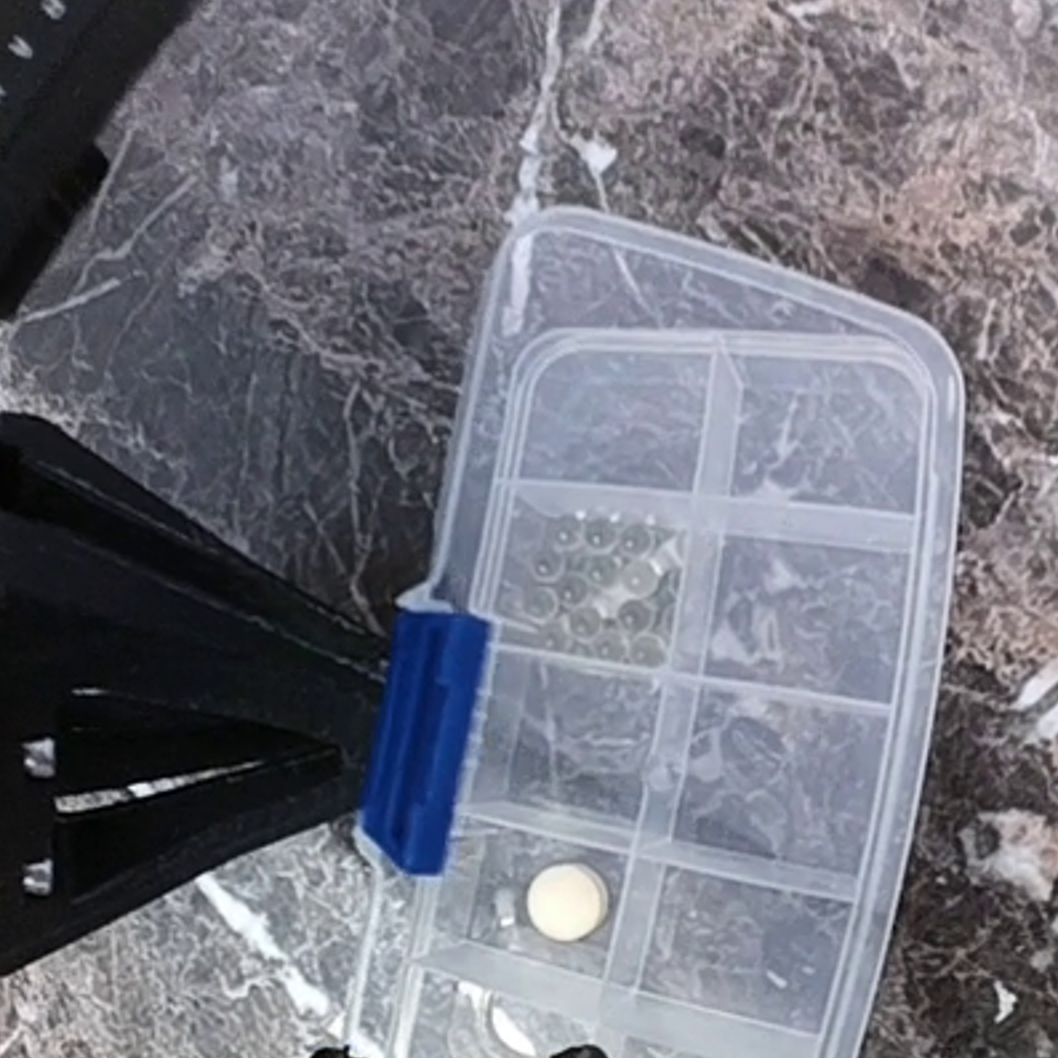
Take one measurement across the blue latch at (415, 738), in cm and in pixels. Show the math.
True size ≈ 1.3 cm
Edges: (378, 732), (464, 748)
Size in the image = sqrt((464 - 378)^2 + (748 - 732)^2) = 87 px
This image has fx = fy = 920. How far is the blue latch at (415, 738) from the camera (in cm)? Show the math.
Distance from the camera = focal length * true size / size in the image = 920 * 1.3 / 87 = 13.7 cm
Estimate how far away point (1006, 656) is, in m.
0.117
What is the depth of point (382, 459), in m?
0.172
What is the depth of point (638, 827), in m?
0.139
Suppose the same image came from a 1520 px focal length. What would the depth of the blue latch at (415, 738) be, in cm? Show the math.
Distance from the camera = focal length * true size / size in the image = 1520 * 1.3 / 87 = 22.7 cm
